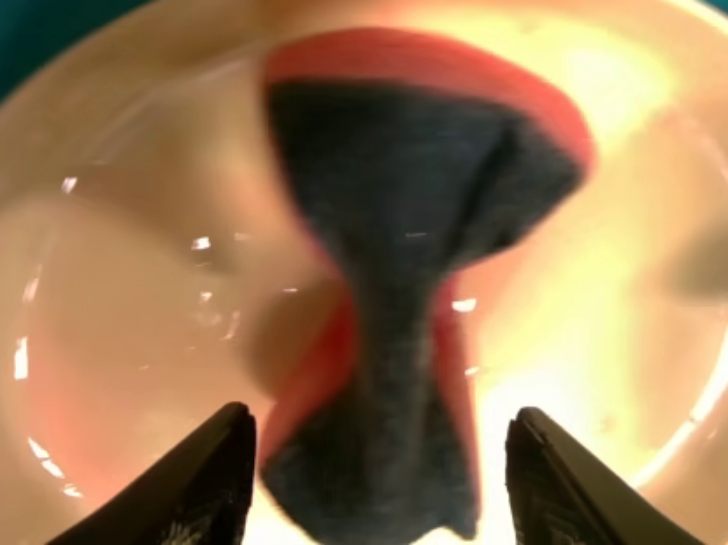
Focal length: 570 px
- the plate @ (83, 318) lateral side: left
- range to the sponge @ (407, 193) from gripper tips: 1.7 inches
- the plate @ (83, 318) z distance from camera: 4.5 inches
